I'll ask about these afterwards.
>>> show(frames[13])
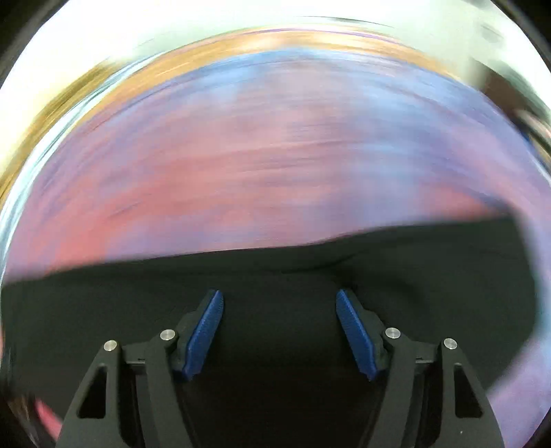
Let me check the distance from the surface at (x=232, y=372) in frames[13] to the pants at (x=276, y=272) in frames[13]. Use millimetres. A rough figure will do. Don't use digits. Sixty-two millimetres
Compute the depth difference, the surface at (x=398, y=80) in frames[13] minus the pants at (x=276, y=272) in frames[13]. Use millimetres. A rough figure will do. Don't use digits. Ninety-six millimetres
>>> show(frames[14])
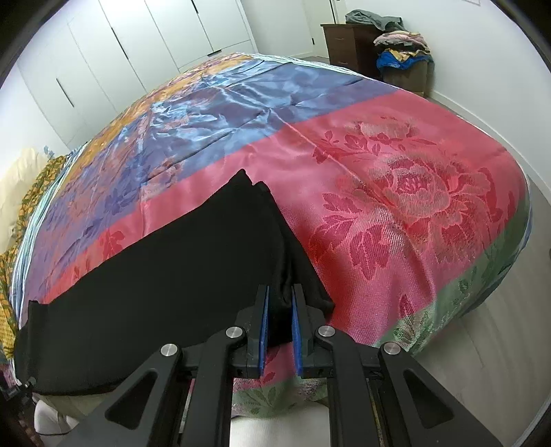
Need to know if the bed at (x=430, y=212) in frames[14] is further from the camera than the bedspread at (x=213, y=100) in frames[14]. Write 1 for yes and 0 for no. 0
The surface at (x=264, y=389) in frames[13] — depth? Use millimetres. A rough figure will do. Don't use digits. Ninety-one millimetres
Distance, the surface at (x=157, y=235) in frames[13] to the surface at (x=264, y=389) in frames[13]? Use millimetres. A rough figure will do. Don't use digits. One hundred twenty-two millimetres
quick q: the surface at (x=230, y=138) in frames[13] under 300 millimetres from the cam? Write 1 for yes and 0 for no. 1
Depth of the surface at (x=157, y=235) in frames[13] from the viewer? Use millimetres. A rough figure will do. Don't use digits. One hundred thirty-six millimetres
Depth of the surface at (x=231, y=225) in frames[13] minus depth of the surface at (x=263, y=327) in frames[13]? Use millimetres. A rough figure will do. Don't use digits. Twenty-five millimetres
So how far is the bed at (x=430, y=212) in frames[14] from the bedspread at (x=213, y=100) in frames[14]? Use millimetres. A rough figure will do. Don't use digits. Four hundred twenty-eight millimetres
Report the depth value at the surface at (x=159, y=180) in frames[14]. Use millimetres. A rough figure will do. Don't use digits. Two hundred forty-seven millimetres
